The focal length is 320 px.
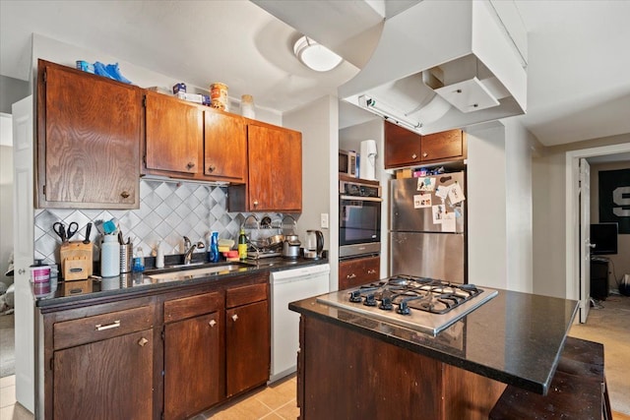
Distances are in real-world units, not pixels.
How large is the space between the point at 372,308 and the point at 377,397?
0.31m

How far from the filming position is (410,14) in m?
1.08

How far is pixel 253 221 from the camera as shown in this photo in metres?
2.90

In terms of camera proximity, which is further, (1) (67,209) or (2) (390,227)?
(2) (390,227)

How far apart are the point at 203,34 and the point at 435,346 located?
1955mm

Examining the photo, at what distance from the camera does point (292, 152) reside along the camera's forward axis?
2.88 m

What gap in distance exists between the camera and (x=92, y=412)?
155cm

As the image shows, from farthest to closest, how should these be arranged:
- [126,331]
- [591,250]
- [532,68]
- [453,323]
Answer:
[591,250], [532,68], [126,331], [453,323]

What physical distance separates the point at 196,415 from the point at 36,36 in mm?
2445

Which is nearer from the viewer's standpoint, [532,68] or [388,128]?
[532,68]

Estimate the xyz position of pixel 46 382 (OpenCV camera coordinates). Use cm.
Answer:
(-121, 78, 143)

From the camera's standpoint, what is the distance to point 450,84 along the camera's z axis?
1.22 metres

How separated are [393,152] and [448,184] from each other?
0.67 meters

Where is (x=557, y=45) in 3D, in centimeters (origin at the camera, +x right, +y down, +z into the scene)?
(140, -95, 183)

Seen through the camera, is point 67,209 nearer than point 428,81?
No

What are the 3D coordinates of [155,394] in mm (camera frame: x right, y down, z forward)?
(-888, 1027, 1762)

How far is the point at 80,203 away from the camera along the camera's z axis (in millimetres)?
1789

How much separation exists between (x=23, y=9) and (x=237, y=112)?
1444 mm

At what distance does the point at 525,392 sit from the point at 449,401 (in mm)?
388

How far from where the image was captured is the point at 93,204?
1.83m

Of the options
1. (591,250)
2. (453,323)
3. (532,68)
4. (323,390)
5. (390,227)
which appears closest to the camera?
(453,323)

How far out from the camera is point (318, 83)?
2.49 metres

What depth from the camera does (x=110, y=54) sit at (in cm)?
209
